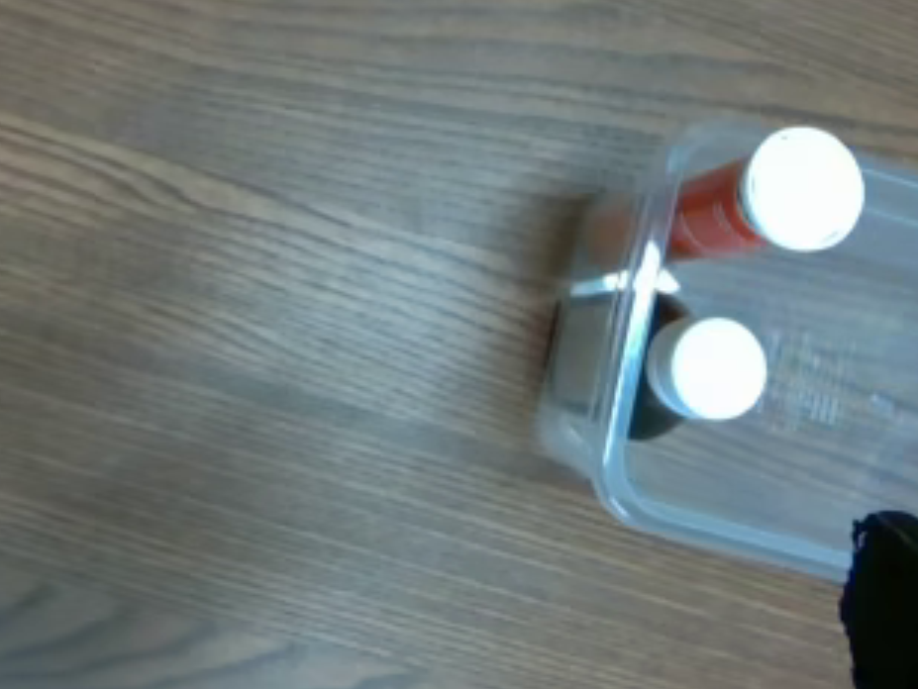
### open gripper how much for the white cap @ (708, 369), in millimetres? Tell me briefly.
The span of the white cap @ (708, 369) from edge to edge is 34 millimetres.

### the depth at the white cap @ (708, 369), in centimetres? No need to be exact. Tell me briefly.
The range from the camera to the white cap @ (708, 369) is 28 centimetres.

